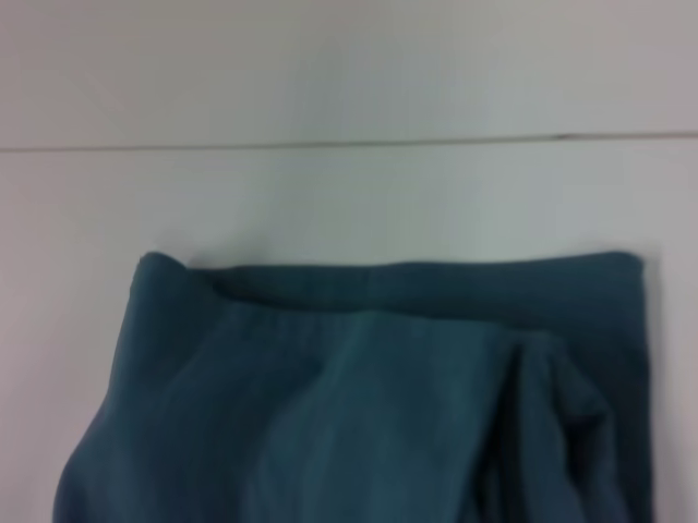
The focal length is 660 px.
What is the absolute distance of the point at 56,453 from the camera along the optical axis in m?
0.381

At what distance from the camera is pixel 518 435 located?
0.244 meters

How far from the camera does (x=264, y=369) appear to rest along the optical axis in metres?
0.322

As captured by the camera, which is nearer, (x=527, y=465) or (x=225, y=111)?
(x=527, y=465)

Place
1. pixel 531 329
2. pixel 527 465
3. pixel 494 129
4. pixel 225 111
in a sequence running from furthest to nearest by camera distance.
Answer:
pixel 225 111
pixel 494 129
pixel 531 329
pixel 527 465

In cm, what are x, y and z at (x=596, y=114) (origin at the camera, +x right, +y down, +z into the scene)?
(12.3, -7.6, 34.0)

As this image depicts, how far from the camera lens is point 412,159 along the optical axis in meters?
0.373

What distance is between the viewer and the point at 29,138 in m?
0.530

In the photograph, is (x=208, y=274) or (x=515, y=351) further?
(x=208, y=274)

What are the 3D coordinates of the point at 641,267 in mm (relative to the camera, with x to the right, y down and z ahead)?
(127, 2, 294)

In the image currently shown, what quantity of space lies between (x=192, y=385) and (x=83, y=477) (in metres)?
0.063

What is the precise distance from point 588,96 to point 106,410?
28.8cm

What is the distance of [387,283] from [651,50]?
0.181 meters

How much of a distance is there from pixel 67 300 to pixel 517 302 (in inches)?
11.46

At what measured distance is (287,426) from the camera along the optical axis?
0.297 meters

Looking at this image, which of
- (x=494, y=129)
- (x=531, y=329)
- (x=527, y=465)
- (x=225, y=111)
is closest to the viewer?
(x=527, y=465)

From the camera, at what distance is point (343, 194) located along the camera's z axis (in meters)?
0.382

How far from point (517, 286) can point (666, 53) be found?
14.5 centimetres

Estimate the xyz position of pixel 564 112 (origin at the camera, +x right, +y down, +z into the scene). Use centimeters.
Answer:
(10.9, -7.9, 34.7)

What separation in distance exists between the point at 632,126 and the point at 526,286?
9.8 cm

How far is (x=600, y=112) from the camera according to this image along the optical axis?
0.339m

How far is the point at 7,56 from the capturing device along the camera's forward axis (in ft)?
1.974

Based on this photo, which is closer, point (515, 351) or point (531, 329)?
point (515, 351)
